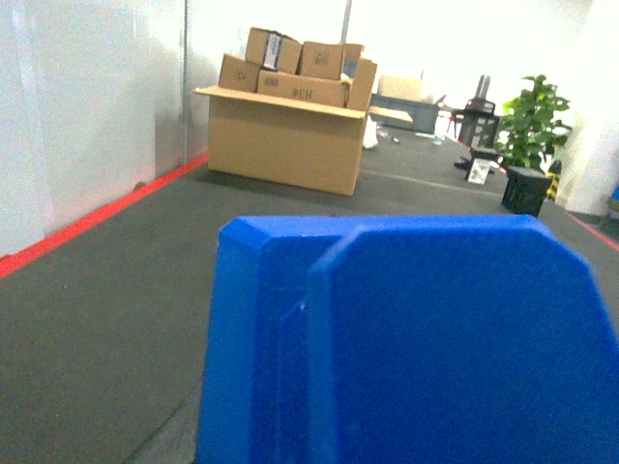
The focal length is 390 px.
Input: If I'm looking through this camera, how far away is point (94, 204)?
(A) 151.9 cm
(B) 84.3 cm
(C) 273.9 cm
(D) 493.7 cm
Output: B
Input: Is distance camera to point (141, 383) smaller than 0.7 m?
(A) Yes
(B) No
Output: A
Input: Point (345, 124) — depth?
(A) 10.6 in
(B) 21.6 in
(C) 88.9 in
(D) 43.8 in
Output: D
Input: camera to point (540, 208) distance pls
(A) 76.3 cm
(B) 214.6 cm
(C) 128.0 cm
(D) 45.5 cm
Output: C
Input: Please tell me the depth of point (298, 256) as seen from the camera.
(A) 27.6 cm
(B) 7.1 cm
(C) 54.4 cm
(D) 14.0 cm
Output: B
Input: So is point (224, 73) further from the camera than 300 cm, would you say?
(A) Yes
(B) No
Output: B
